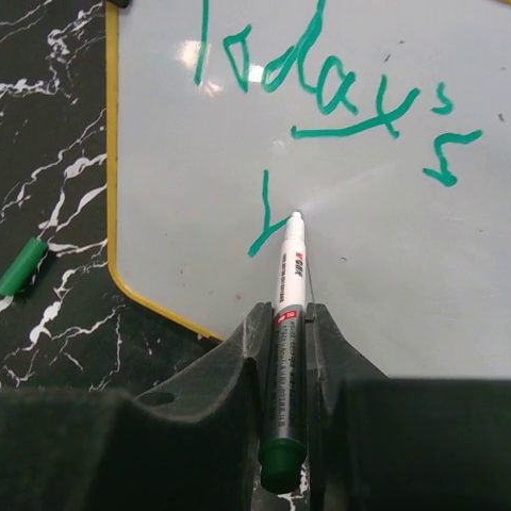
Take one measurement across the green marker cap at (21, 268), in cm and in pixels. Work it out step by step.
Physical size ~ 4.2 cm
Edge pixels: (2, 295), (42, 240)
Size in pixels = sqrt((42 - 2)**2 + (295 - 240)**2) = 68 px
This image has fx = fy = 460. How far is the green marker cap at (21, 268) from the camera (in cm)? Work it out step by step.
Depth = focal length * physical size / size in pixels = 460 * 4.2 / 68 = 28.4 cm
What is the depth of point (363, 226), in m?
0.200
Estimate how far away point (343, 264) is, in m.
0.215
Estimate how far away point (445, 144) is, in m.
0.170
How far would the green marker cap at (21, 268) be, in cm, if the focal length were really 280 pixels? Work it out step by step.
Depth = focal length * physical size / size in pixels = 280 * 4.2 / 68 = 17.3 cm
